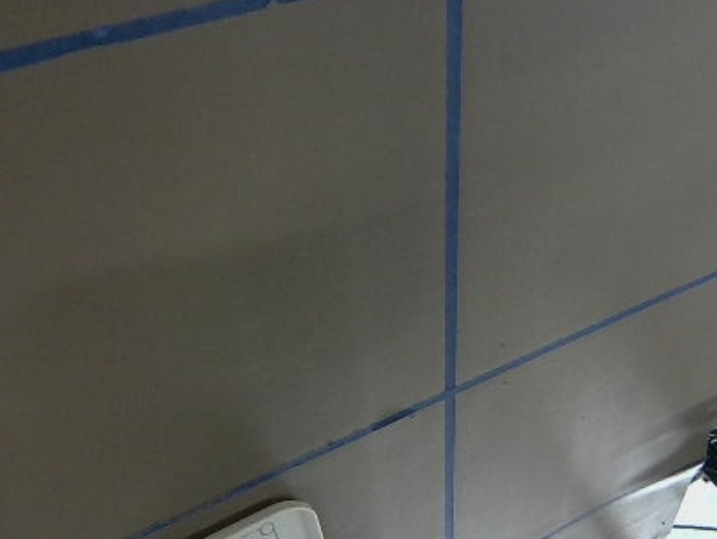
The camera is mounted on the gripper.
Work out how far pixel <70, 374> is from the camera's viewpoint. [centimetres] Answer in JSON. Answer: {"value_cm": 50.5}
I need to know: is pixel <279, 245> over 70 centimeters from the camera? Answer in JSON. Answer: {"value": false}
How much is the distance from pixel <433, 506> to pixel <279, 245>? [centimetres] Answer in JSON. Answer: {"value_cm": 42.8}
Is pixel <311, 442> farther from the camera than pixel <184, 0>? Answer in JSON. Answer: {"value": true}
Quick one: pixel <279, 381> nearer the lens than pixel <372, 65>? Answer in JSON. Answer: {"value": false}
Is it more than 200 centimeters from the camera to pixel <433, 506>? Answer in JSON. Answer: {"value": false}
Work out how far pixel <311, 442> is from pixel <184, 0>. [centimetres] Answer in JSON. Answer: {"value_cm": 38.6}
